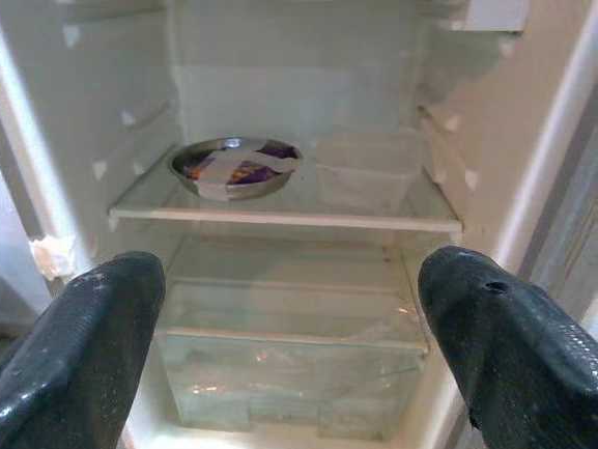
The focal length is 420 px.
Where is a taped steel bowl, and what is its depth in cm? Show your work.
Position in the image: (234, 165)
Endpoints: (171, 170), (294, 170)
Size in pixels = 294 - 171 = 123 px
Physical size ≈ 14.3 cm
Depth = focal length * physical size / size in pixels = 420 * 14.3 / 123 = 48.8 cm
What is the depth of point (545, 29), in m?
0.294
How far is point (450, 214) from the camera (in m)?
0.451
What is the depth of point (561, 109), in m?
0.281
